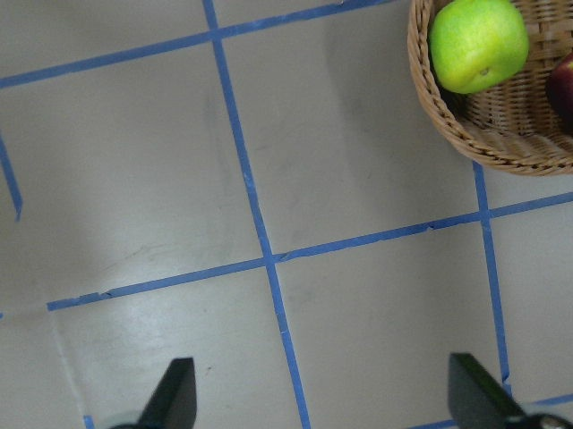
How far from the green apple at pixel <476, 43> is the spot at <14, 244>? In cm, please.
About 48.8 centimeters
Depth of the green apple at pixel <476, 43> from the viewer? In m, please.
About 0.344 meters
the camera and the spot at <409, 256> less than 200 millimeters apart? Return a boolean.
False
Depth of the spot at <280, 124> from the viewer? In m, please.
About 0.421 meters
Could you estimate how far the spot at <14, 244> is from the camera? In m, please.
About 0.439 meters
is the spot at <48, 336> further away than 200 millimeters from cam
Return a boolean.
True
